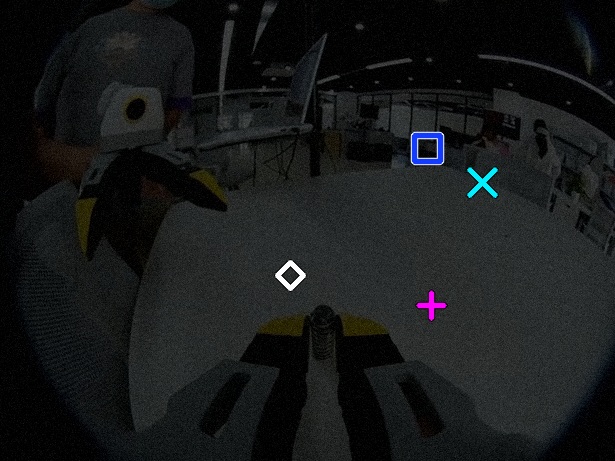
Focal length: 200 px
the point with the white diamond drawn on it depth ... 9 inches
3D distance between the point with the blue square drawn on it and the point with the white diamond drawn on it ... 193 inches
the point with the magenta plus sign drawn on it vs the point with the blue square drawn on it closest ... The point with the magenta plus sign drawn on it
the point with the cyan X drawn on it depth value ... 28 inches
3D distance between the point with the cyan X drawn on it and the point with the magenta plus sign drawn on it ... 35 inches
